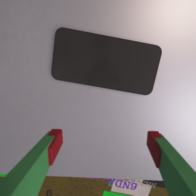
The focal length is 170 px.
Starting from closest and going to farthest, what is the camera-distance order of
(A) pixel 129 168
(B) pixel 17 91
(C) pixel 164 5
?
(C) pixel 164 5 → (B) pixel 17 91 → (A) pixel 129 168

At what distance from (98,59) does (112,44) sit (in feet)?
0.10

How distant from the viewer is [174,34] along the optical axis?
0.25m

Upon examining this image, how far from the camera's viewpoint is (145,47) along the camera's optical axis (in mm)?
247

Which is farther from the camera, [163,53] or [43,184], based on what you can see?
[43,184]

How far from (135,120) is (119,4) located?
0.17m

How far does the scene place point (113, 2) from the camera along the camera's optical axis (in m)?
0.24

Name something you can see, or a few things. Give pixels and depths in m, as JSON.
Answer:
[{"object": "phone", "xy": [104, 61], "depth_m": 0.253}]

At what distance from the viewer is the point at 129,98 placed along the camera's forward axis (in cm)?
27.4

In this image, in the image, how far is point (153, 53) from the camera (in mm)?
249

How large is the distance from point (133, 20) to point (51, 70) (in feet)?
0.46

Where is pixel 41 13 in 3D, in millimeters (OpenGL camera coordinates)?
(-79, 120, -248)

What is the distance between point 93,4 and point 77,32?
0.04 metres

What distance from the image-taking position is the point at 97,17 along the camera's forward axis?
0.25 meters

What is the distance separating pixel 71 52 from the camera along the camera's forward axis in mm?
252

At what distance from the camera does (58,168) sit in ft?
1.01

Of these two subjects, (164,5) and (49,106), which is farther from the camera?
(49,106)

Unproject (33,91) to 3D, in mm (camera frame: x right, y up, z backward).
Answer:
(-101, 11, -275)
